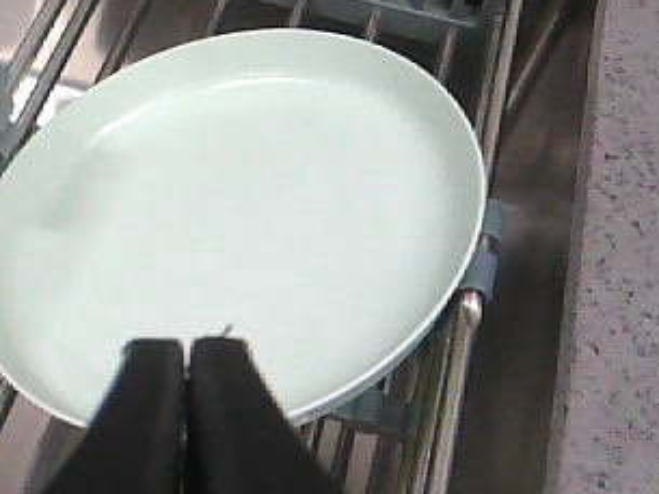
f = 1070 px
What's the 3D distance the spot at (52, 350) to the plate at (234, 208), in inches? Digits only. Answer: 3
Need the farther of the spot at (621, 3) and the spot at (52, 350) from the camera. Answer: spot at (621, 3)
How far away from the viewer does the plate at (234, 208) sit, in inches? Digits only. Answer: 15
Of the two, the spot at (27, 348) and the spot at (426, 16), which one is farther back? Answer: spot at (426, 16)
Looking at this photo, what's the depth of the spot at (625, 63), in inches? Digits only. Answer: 16
I'd like the distance from the camera to the spot at (113, 311). Answer in inches. Digits only. Answer: 15
please estimate depth for the spot at (327, 136)
Answer in inches. Digits only. Answer: 16
Taking depth into account, what's the distance between the spot at (27, 348) and the spot at (327, 136), in inches? Digits only. Answer: 5
